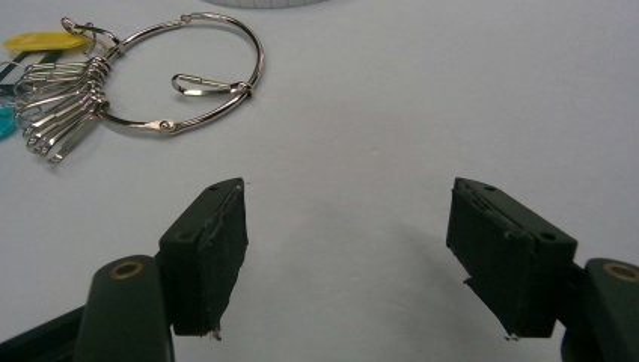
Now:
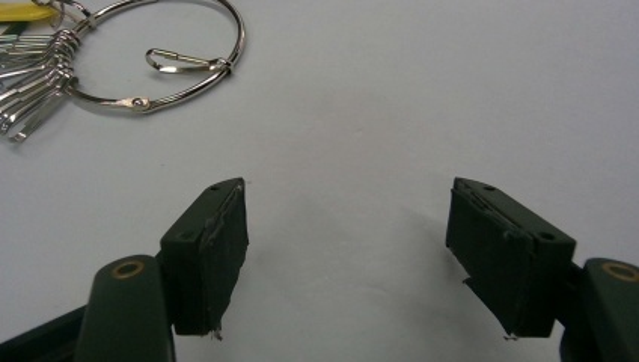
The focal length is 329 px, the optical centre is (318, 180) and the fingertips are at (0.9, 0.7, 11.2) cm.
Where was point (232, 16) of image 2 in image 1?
[251, 40]
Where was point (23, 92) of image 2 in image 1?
[60, 117]
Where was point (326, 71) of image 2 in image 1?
[341, 91]
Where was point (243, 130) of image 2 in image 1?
[263, 150]
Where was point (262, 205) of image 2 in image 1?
[271, 218]
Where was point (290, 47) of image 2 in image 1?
[306, 69]
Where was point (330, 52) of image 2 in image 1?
[346, 72]
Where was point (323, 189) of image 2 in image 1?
[335, 202]
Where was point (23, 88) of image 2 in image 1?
[60, 112]
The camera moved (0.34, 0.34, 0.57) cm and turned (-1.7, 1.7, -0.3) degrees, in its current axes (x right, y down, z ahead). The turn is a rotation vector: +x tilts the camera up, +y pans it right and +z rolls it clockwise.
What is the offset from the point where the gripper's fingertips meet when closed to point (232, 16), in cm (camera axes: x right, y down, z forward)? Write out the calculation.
In image 1: (251, 40)
Lens distortion: small
Without the rotation = (251, 40) rotated by (1.7, -1.7, 0.3) degrees = (241, 27)
Parallax in y = 27 - 16 = 11 px
Pixels from centre = 27 - 180 = -153 px
Depth = (focal length * move down - pixels from centre * move ahead) / parallax = (329 * 0.34 - (-153) * 0.57) / 11 = (111.86 - (-87.21)) / 11 = 199.07 / 11 = 18.1 cm
Right of the camera = (x - centre x) * depth / focal length = (232 - 318) * 18.1 / 329 = -4.7 cm
Down from the camera = (y - centre y) * depth / focal length = (16 - 180) * 18.1 / 329 = -9.0 cm
From the fingertips = (right, down, depth) - fingertips = (-4.7, -9.0, 18.1) - (0.9, 0.7, 11.2) = (-5.6, -9.7, 6.9) cm
Between the fingers? no
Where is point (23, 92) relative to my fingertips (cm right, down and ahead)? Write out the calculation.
In image 1: (60, 117)
Lens distortion: small
Without the rotation = (60, 117) rotated by (1.7, -1.7, 0.3) degrees = (43, 104)
Parallax in x = 43 - 23 = 20 px
Pixels from centre = 43 - 318 = -275 px
Depth = (focal length * move right - pixels from centre * move ahead) / parallax = (329 * 0.34 - (-275) * 0.57) / 20 = (111.86 - (-156.75)) / 20 = 268.61 / 20 = 13.4 cm
Right of the camera: about -12.2 cm
Down from the camera: about -3.6 cm
From the fingertips = (right, down, depth) - fingertips = (-12.2, -3.6, 13.4) - (0.9, 0.7, 11.2) = (-13.1, -4.3, 2.2) cm
Between the fingers? no
